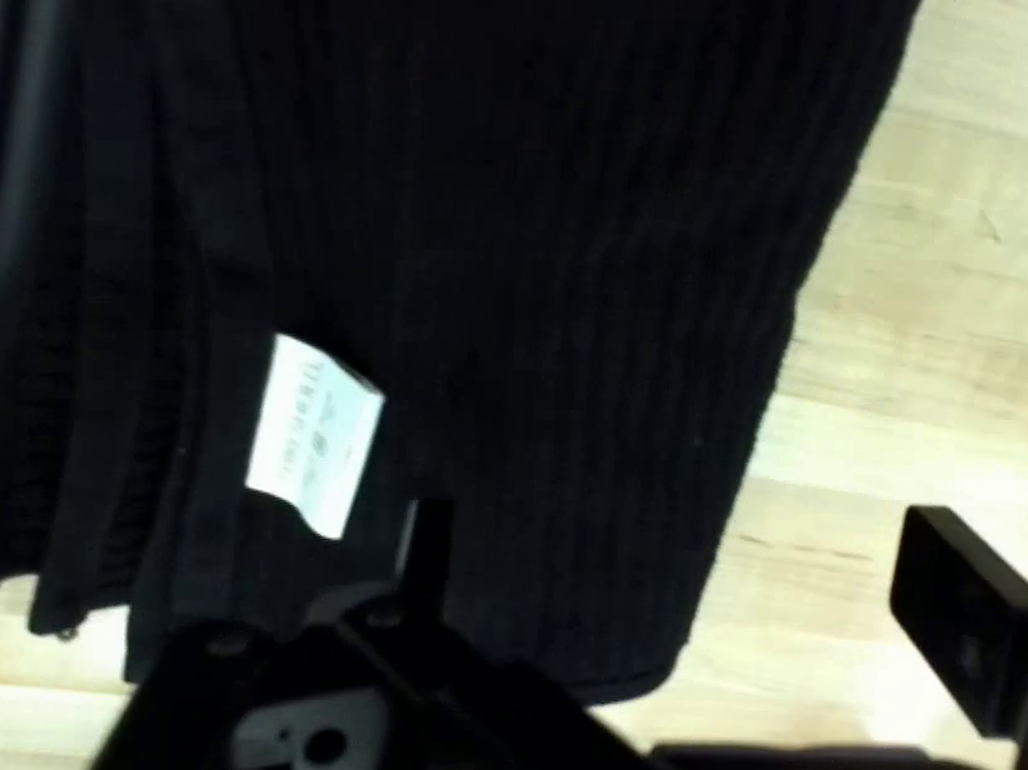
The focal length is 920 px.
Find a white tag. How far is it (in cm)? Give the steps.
Location: (322, 401)
Edges: (258, 423), (367, 453)
Apparent size = √((367 − 258)² + (453 − 423)²) = 113 px
Real size ≈ 2.9 cm
Depth = focal length × real size ÷ apparent size = 920 × 2.9 ÷ 113 = 23.6 cm
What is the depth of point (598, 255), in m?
0.223
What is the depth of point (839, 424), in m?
0.263
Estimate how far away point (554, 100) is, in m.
0.208
